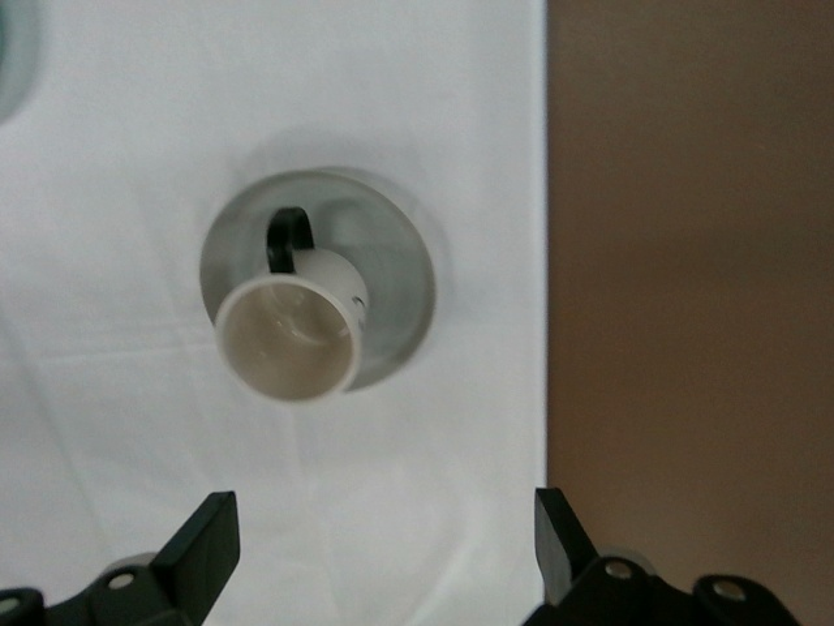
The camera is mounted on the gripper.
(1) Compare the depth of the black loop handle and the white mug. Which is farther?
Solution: white mug
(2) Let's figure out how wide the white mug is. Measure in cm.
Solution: 8.3
